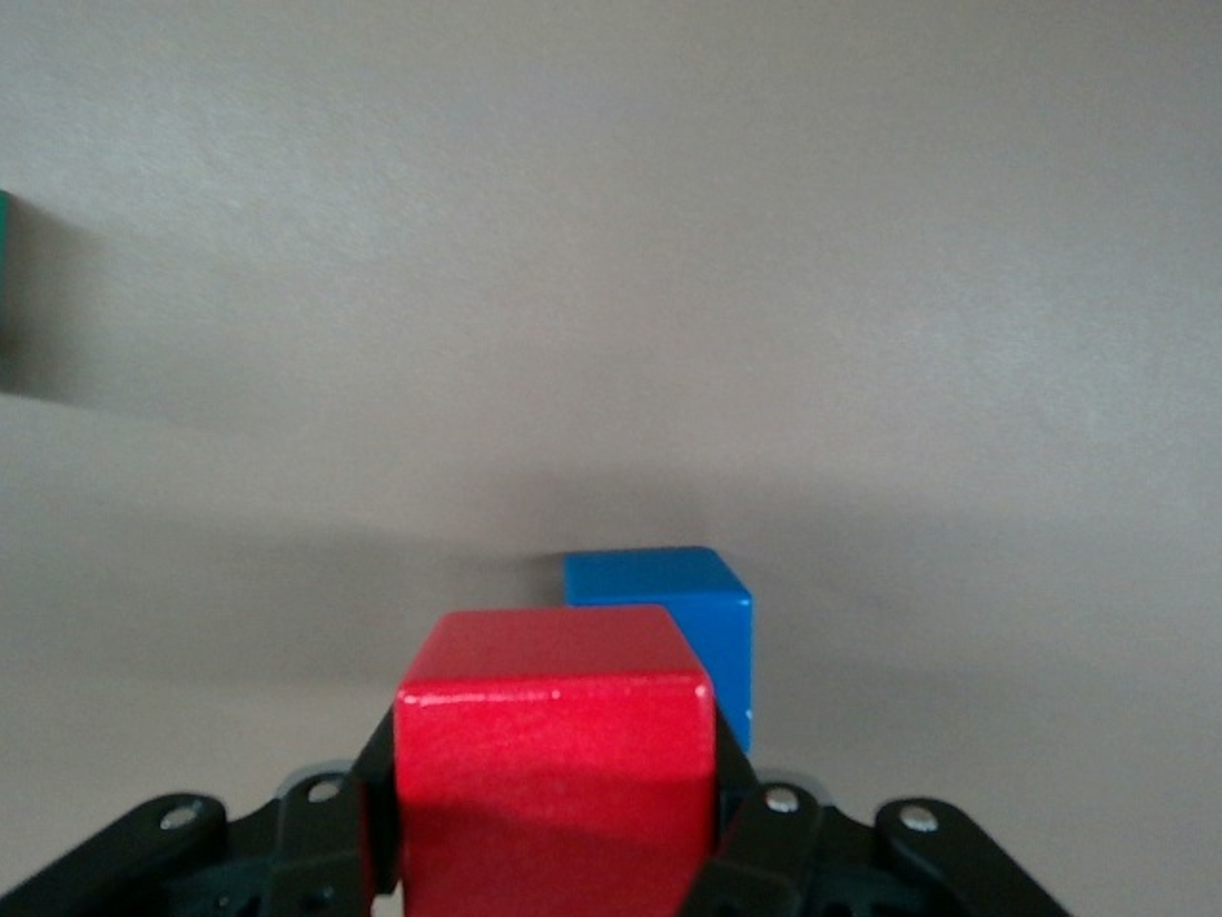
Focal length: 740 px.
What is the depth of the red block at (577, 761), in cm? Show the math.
Actual size ≈ 5.1 cm
Endpoints: (398, 761), (713, 761)
Size in the image = 713 - 398 = 315 px
Distance = focal length × actual size / size in the image = 740 × 5.1 / 315 = 12.0 cm
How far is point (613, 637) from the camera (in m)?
0.141
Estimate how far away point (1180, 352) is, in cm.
25.0
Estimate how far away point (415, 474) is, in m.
0.229
